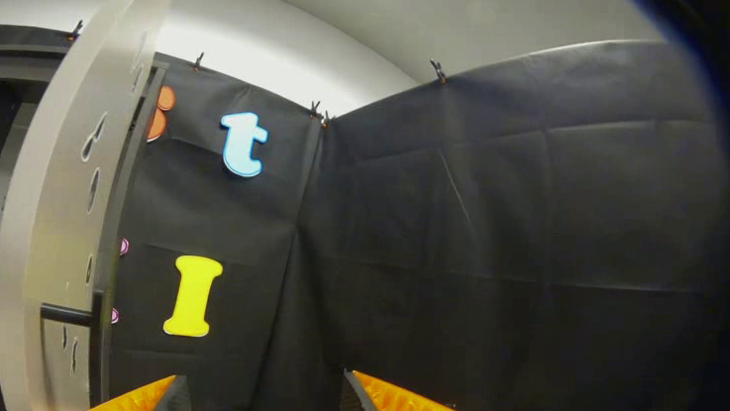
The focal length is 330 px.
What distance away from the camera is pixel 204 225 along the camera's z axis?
92.6 centimetres

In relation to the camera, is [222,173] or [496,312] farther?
[222,173]

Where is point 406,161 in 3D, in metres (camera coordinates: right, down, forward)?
(0.129, -0.145, 0.939)

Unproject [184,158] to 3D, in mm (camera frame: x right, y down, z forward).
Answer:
(-562, -183, 886)

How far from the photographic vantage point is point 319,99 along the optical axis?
5.000 ft

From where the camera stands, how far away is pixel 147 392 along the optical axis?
0.088m

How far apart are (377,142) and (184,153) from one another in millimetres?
640

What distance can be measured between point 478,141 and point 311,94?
98.7cm

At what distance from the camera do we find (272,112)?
1.199 meters

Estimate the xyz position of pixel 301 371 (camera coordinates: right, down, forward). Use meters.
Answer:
(-0.176, 0.631, 0.918)

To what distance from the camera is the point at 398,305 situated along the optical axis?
785 mm

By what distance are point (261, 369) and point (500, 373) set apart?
3.070 ft

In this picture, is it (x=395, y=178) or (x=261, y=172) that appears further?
(x=261, y=172)

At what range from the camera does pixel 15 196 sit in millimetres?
65

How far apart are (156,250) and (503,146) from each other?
1016mm

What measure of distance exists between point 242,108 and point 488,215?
0.936m

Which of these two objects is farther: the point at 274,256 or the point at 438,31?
the point at 438,31

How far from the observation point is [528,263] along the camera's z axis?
60.1 cm

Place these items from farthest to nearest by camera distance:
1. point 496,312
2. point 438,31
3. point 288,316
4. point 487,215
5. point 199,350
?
1. point 438,31
2. point 288,316
3. point 199,350
4. point 487,215
5. point 496,312

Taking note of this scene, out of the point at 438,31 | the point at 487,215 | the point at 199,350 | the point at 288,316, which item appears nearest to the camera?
the point at 487,215

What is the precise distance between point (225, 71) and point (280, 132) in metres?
0.369

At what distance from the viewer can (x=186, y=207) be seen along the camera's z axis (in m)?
0.880

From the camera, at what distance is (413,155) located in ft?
3.039
